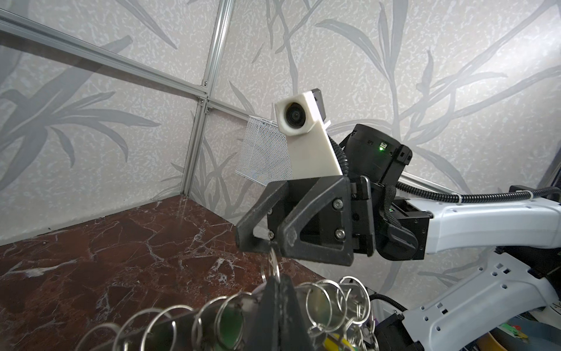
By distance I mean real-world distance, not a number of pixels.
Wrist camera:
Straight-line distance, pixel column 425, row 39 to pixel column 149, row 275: 88 cm.
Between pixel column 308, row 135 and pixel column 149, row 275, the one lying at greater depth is pixel column 149, row 275.
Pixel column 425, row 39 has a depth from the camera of 53 cm.
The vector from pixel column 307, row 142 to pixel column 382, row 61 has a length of 55 cm.
